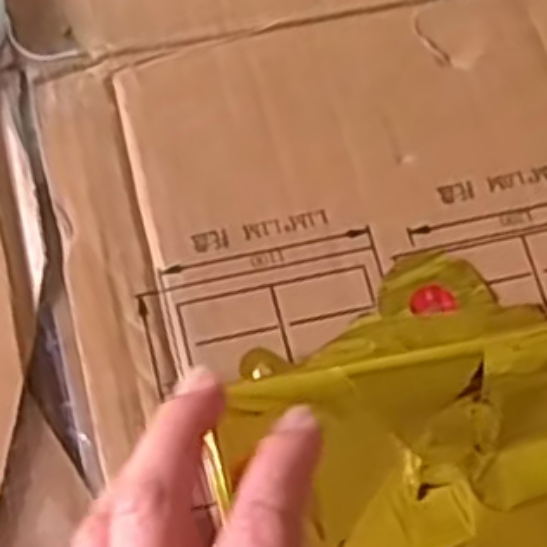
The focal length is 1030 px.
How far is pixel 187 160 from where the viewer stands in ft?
1.192

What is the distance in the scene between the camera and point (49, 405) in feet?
1.095

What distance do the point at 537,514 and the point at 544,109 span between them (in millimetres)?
153

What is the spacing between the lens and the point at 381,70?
0.381 m

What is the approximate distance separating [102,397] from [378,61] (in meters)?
0.159

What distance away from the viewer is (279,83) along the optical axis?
1.231 feet

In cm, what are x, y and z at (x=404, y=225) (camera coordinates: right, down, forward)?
(4.5, -1.6, 35.9)

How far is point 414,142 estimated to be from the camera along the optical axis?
0.371 m

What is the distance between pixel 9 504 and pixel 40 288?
7.3cm

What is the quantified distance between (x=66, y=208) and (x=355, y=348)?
4.37 inches

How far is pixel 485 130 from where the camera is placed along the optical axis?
1.228 ft

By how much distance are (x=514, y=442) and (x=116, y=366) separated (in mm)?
128

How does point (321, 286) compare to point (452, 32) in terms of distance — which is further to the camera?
point (452, 32)

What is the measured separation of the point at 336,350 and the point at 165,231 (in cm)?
7.3

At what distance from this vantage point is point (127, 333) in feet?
1.117

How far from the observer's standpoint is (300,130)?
1.212 ft

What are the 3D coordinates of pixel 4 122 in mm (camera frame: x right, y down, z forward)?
(-96, -54, 369)

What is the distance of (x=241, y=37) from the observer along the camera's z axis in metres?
0.381

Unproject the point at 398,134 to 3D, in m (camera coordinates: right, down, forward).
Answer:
(0.045, -0.050, 0.372)
